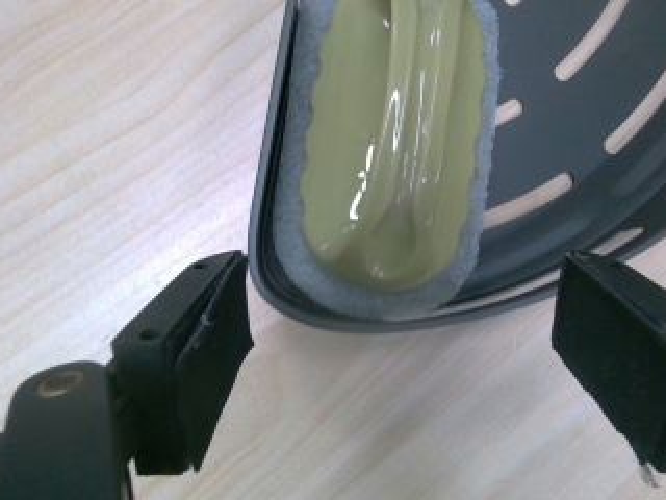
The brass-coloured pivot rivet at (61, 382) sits 6.7 centimetres from the camera.
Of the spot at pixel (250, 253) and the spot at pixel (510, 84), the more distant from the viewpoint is the spot at pixel (510, 84).
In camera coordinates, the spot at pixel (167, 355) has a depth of 6.8 centimetres.
